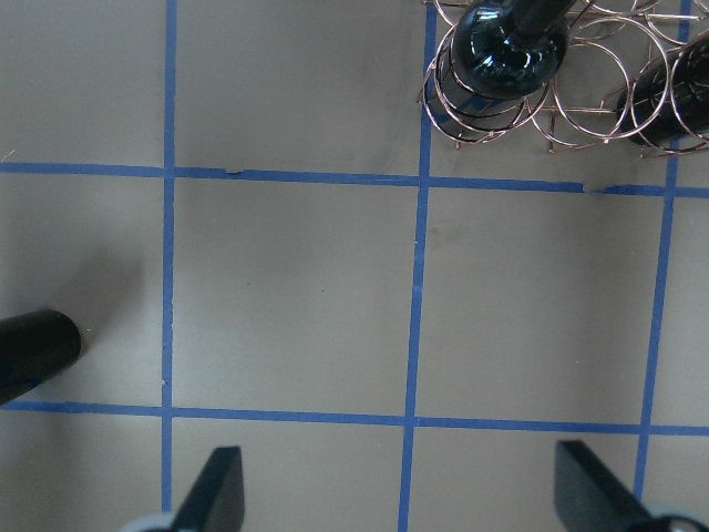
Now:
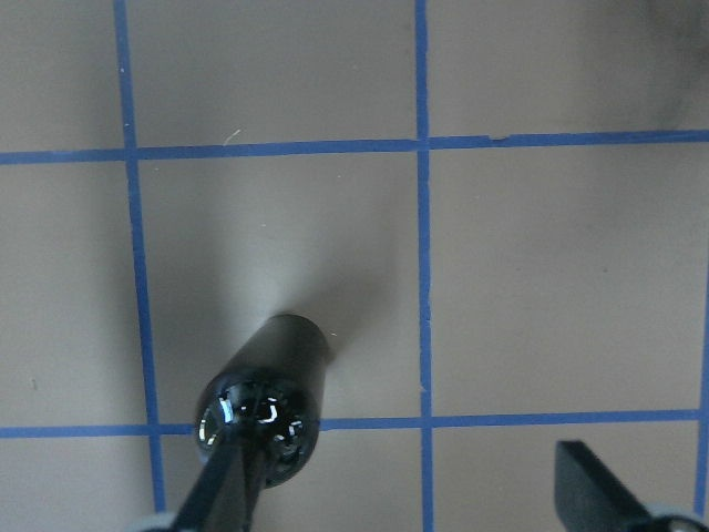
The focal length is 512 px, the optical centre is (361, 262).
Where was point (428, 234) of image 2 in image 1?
[171, 249]
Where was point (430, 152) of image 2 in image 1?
[175, 179]
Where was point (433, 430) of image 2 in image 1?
[173, 420]
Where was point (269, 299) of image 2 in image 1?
[34, 296]
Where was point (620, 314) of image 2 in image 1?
[336, 329]
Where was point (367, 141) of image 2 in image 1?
[121, 166]
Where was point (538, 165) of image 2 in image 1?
[267, 197]
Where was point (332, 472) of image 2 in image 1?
[84, 451]
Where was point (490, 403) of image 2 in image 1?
[222, 400]
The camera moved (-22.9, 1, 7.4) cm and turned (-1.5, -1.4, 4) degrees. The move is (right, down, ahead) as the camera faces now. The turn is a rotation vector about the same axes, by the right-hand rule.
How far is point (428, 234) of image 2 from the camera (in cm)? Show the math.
In image 1: (171, 249)
Lens distortion: small
With the camera's turn undone = (171, 249) rotated by (1.5, 1.4, -4) degrees = (184, 249)
Parallax in x = 184 - 428 = -244 px
Pixels from centre = 184 - 361 = -177 px
Depth = (focal length * move right - pixels from centre * move ahead) / parallax = (512 * (-22.9) - (-177) * 7.4) / (-244) = (-11724.8 - (-1309.8)) / (-244) = -10415 / (-244) = 42.7 cm
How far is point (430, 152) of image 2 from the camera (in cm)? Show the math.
In image 1: (175, 179)
Lens distortion: small
With the camera's turn undone = (175, 179) rotated by (1.5, 1.4, -4) degrees = (183, 179)
Parallax in x = 183 - 430 = -247 px
Pixels from centre = 183 - 361 = -178 px
Depth = (focal length * move right - pixels from centre * move ahead) / parallax = (512 * (-22.9) - (-178) * 7.4) / (-247) = (-11724.8 - (-1317.2)) / (-247) = -10407.6 / (-247) = 42.1 cm
